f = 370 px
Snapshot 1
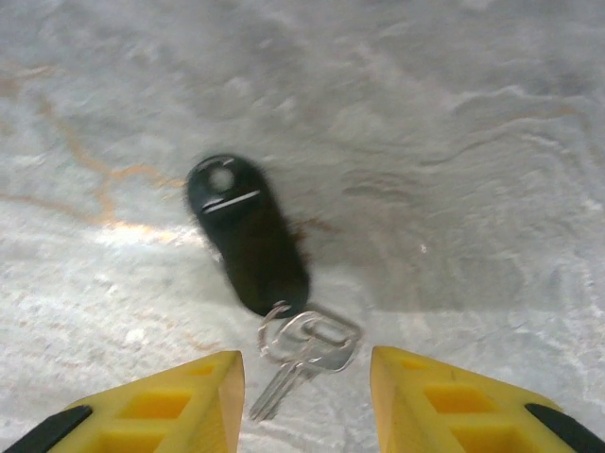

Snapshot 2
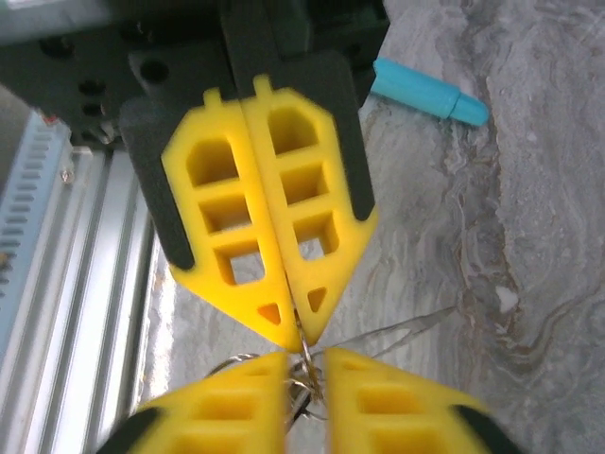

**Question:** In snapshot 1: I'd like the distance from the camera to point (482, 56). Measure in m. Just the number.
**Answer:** 0.079

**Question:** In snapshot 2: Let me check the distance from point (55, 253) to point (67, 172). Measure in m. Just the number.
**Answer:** 0.079

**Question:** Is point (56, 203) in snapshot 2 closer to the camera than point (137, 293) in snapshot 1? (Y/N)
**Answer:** N

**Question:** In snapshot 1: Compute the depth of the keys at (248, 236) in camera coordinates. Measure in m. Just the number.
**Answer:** 0.098

